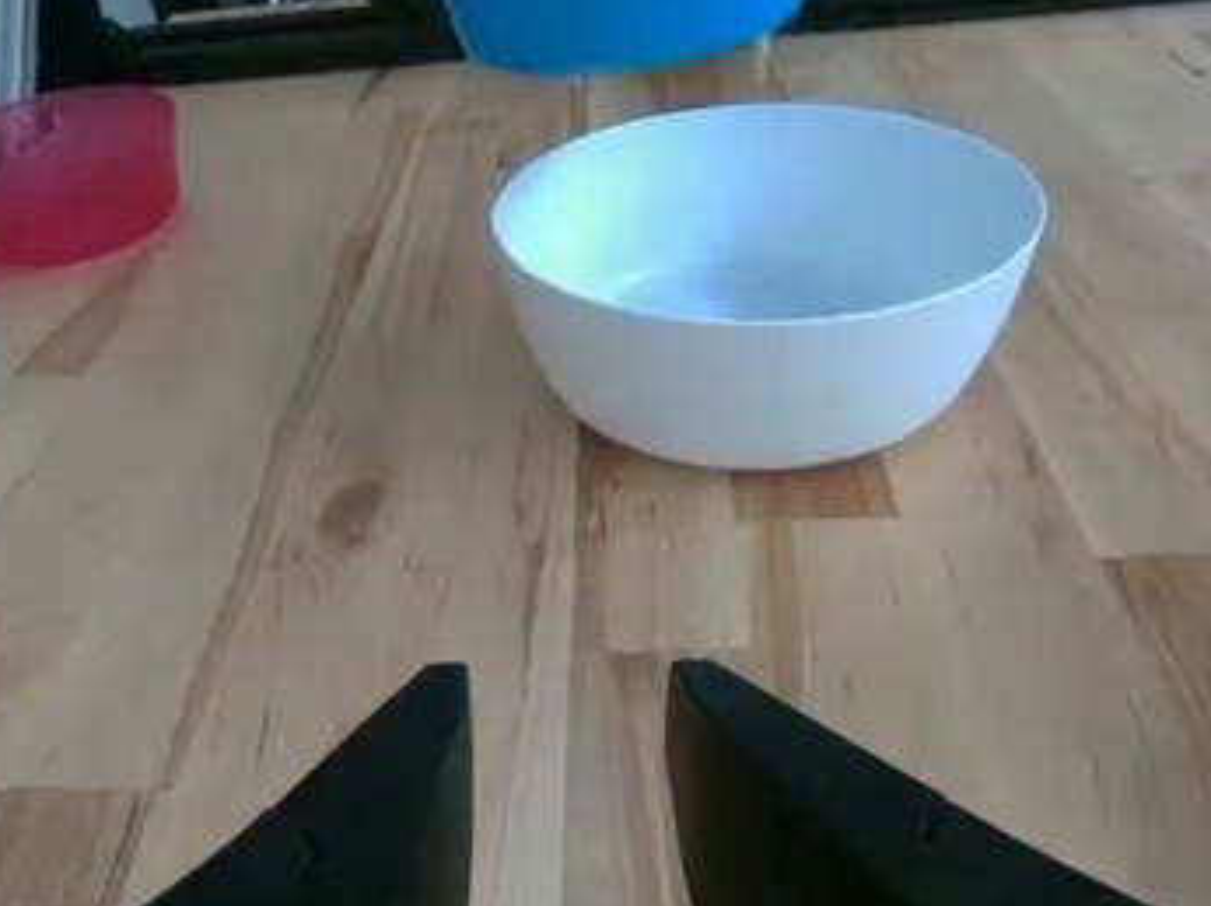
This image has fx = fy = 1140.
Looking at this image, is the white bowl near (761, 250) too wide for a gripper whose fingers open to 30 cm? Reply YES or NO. NO.
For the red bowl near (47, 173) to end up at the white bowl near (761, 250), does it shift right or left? right
